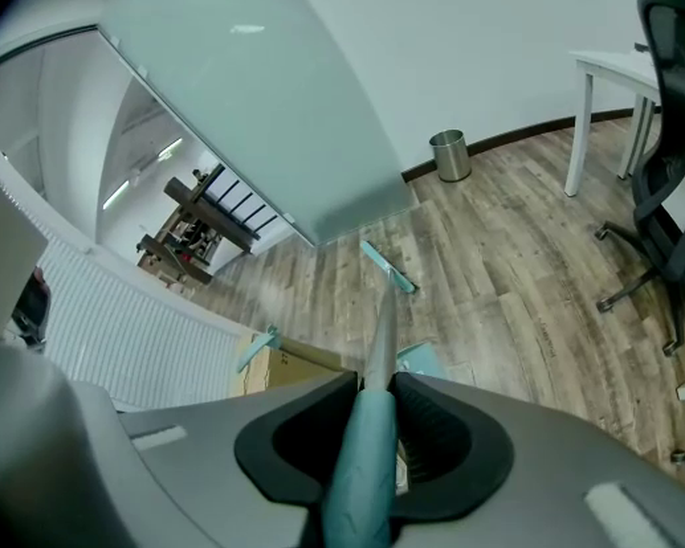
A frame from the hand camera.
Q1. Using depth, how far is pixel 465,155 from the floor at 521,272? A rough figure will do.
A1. 863mm

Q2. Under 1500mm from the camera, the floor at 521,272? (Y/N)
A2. Y

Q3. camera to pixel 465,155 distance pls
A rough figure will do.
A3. 1036mm

